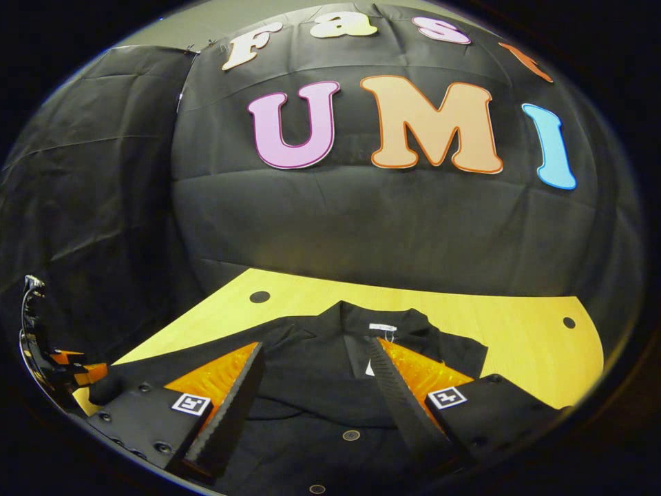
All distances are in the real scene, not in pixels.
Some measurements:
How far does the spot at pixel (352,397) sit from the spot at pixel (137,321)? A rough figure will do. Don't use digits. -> Thirty-seven inches.
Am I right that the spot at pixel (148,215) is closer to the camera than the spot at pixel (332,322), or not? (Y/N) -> N.
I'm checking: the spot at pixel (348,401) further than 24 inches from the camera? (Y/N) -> N.
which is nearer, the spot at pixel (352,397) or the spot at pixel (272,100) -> The spot at pixel (352,397).
